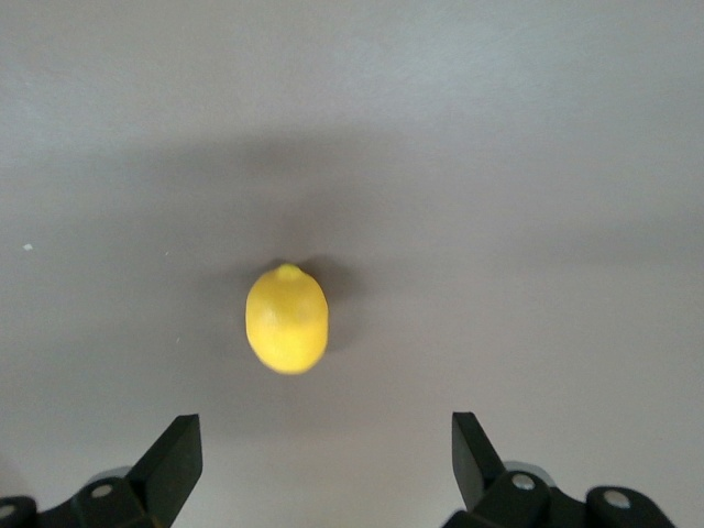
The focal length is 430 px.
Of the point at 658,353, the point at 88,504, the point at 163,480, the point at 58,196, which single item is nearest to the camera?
the point at 88,504

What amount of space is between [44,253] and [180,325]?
5.04 inches

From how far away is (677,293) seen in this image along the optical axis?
1.169 ft

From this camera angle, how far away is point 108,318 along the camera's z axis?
0.380 metres

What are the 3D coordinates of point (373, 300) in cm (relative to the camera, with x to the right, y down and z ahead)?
(1.6, 3.0, 36.7)

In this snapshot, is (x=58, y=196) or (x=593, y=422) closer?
(x=58, y=196)

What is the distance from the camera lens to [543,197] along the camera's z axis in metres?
0.332

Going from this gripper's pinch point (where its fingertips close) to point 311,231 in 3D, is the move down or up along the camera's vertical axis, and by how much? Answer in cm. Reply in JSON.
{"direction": "up", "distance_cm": 8.8}

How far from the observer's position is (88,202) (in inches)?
13.54

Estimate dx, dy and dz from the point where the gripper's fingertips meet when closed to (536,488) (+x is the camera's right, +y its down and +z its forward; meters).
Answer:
(0.054, -0.006, -0.063)

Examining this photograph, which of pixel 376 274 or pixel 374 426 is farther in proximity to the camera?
pixel 374 426

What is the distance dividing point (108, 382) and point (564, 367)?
42.8cm

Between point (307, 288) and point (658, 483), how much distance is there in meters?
0.415

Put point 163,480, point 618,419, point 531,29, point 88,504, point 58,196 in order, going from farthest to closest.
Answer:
1. point 618,419
2. point 58,196
3. point 531,29
4. point 163,480
5. point 88,504

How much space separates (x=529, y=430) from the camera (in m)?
0.411

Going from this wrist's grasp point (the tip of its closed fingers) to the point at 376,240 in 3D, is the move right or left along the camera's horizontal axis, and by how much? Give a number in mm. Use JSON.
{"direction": "right", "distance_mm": 29}

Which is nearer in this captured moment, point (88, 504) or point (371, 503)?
point (88, 504)

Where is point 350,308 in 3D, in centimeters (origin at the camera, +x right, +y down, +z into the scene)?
(-0.4, 3.7, 37.0)

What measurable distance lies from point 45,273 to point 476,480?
0.396 m

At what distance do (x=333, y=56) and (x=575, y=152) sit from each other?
0.193 m

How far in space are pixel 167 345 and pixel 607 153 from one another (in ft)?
1.319

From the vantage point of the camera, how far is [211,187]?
33.7 cm

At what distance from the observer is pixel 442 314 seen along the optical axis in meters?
0.369

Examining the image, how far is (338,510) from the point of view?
17.88 inches

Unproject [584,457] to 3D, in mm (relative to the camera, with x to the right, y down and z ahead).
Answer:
(229, 191, 420)

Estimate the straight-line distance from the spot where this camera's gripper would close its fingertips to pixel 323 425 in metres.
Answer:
0.269

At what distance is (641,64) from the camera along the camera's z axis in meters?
0.297
